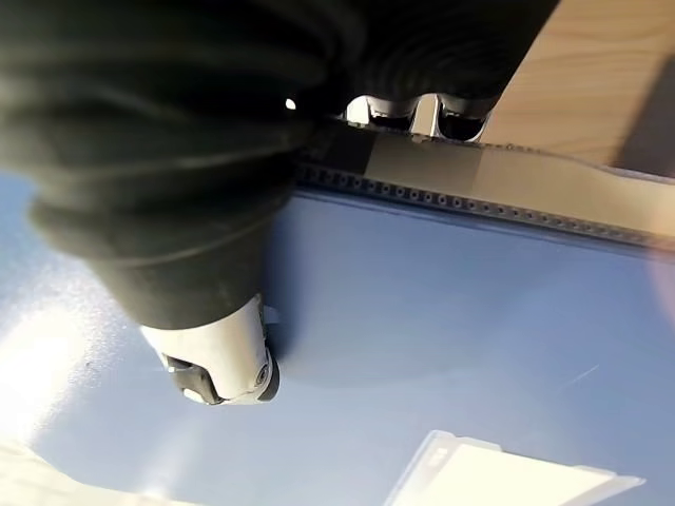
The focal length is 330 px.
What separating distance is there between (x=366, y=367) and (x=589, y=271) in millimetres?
76

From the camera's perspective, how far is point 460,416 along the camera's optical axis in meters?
0.144

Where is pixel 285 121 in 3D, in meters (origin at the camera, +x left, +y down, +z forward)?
(0.007, -0.027, 0.061)

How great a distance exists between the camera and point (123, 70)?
0.044 m

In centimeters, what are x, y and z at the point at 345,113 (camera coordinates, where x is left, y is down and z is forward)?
(-0.7, -4.4, 9.5)

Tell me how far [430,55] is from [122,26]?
0.057 m

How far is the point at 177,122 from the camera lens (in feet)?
0.160

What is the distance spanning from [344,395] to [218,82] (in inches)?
4.80

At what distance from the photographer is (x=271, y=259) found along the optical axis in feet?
0.318

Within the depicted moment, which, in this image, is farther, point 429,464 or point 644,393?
point 429,464

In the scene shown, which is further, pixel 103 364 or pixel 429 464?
pixel 429 464

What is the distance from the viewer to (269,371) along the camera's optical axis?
4.42 inches

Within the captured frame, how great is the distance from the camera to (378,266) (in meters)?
0.092

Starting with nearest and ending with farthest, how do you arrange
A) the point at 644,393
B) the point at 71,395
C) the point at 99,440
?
the point at 644,393, the point at 71,395, the point at 99,440

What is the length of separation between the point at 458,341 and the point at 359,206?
0.064 meters

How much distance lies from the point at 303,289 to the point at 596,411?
0.133 metres

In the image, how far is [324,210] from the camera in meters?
0.082

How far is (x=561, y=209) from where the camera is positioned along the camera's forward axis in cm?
8.3

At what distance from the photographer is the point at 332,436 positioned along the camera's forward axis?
153 millimetres

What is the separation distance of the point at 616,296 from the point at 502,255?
4.2cm

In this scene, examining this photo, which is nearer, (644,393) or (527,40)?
(527,40)

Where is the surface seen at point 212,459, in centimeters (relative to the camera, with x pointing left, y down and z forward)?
(5.5, 9.8, 17.0)

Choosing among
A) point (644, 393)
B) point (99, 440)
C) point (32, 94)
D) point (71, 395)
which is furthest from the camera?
point (99, 440)
